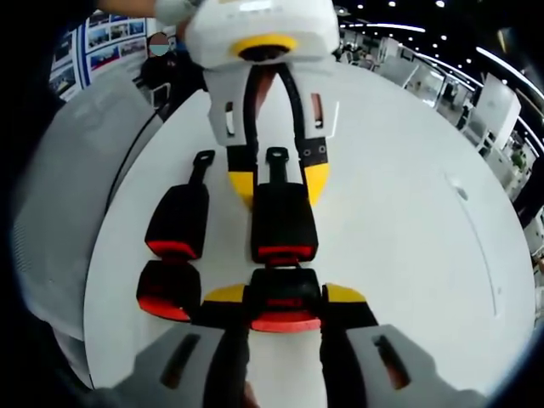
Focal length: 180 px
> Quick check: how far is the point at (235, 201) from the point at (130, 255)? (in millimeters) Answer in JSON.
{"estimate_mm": 136}
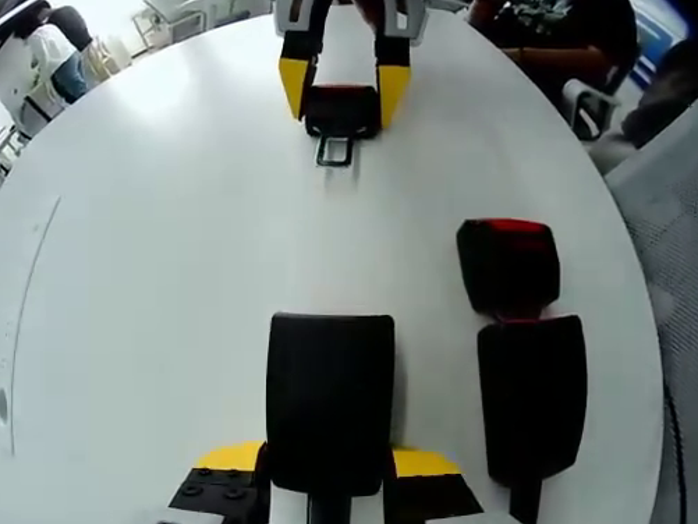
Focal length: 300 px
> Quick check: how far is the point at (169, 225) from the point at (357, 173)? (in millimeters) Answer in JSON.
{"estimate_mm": 137}
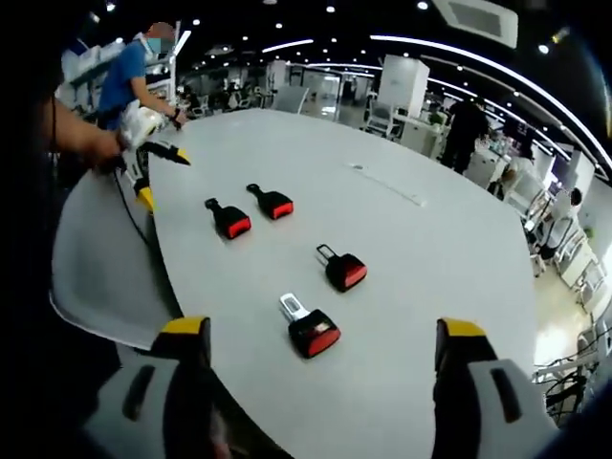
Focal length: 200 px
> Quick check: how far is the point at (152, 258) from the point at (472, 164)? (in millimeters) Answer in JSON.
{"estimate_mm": 3175}
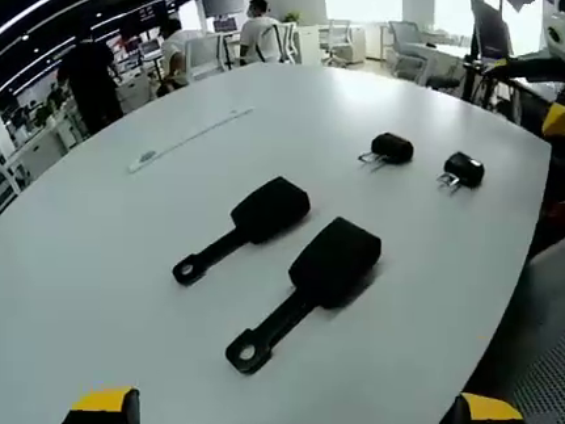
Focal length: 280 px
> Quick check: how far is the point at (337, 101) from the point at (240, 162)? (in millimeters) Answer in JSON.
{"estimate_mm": 299}
